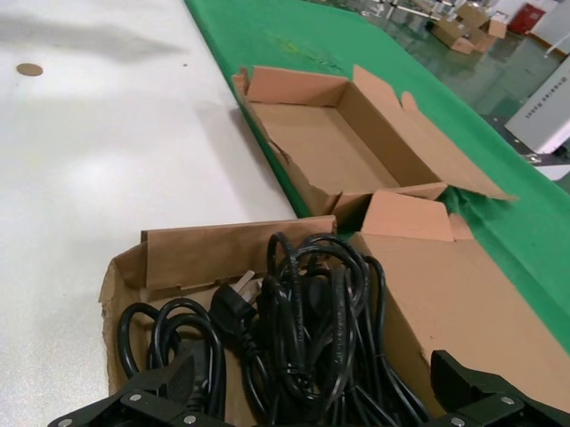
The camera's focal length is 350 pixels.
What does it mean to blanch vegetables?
Boil briefly, then chill in ice water
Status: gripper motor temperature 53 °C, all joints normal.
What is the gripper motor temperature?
53 °C
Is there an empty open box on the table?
Yes, behind the full one
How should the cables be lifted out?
Grip a whole bundle, avoiding snags
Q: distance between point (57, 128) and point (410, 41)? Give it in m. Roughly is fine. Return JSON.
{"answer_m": 4.41}
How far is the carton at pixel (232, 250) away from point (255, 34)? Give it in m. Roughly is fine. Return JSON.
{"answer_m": 0.54}
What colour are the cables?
Black
